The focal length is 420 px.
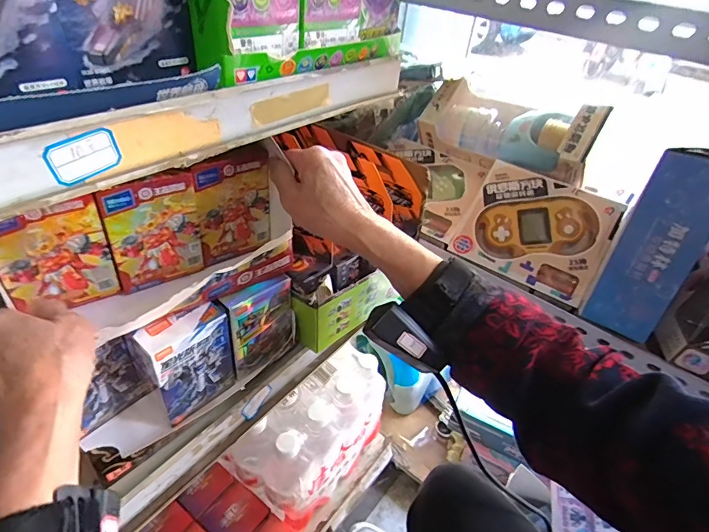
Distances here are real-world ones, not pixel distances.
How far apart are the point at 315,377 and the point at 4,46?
0.529m

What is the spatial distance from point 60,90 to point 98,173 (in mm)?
53

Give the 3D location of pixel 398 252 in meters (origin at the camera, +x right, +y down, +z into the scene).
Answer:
(0.035, -0.010, 0.333)

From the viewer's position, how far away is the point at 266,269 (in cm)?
40.4

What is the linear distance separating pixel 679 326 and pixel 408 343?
33.2 cm

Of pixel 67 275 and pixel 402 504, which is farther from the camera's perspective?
pixel 402 504

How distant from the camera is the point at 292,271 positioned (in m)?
0.436

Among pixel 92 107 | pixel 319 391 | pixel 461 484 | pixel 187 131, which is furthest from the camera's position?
pixel 319 391

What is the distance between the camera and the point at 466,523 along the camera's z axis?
0.407 metres

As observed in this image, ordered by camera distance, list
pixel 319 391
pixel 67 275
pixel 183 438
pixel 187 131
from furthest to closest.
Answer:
pixel 319 391 → pixel 183 438 → pixel 67 275 → pixel 187 131

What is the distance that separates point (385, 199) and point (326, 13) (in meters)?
0.191

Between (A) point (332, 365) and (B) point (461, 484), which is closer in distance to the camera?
(B) point (461, 484)

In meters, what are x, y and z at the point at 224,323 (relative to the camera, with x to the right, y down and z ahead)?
(-0.118, 0.053, 0.385)

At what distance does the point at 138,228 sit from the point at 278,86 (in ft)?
0.537

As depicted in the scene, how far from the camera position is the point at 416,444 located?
89.8 centimetres

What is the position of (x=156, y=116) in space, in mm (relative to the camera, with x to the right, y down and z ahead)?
(-127, -96, 272)

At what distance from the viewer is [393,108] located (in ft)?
1.925

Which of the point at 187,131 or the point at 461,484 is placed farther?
the point at 461,484

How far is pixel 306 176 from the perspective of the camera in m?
0.343

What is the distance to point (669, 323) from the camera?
458 millimetres

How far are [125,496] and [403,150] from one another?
556mm

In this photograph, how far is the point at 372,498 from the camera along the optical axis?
85.5 centimetres

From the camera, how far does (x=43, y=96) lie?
24.9 cm
